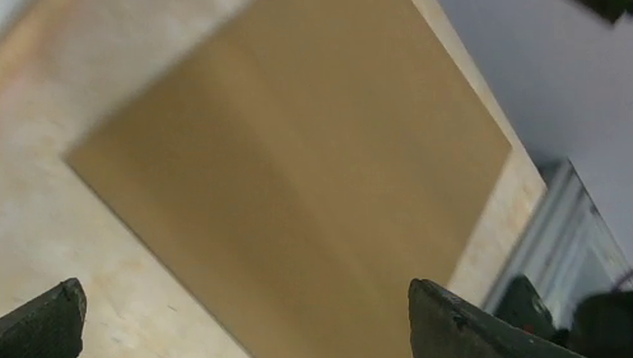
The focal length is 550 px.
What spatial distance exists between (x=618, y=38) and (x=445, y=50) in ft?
0.599

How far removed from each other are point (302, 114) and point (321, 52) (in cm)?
6.9

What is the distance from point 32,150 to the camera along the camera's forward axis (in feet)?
1.006

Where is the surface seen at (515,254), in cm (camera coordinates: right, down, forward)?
(20.9, 8.1, 61.0)

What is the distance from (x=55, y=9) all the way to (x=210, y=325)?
0.223m

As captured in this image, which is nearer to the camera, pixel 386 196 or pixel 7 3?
pixel 7 3

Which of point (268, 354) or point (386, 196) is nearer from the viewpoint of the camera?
point (268, 354)

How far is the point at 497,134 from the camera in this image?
25.48 inches

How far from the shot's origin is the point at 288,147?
0.440 metres

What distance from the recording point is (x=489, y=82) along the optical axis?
0.733m

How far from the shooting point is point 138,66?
37.0 centimetres

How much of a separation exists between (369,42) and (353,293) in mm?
244

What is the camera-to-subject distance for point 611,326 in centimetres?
44.2

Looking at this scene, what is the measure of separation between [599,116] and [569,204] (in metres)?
0.108

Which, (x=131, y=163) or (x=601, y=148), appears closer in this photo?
(x=131, y=163)

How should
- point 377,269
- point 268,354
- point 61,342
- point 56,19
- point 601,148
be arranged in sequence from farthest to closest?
point 601,148
point 377,269
point 268,354
point 56,19
point 61,342

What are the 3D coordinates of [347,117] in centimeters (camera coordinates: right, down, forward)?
(2.5, -5.2, 49.5)

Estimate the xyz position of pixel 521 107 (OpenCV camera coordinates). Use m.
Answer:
(0.253, -0.087, 0.733)

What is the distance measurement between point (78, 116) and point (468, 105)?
427 mm

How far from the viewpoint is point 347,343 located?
1.392 feet

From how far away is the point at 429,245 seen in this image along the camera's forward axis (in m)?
0.521

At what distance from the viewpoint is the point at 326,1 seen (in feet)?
1.705

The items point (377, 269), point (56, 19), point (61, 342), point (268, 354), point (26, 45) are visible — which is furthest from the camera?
point (377, 269)
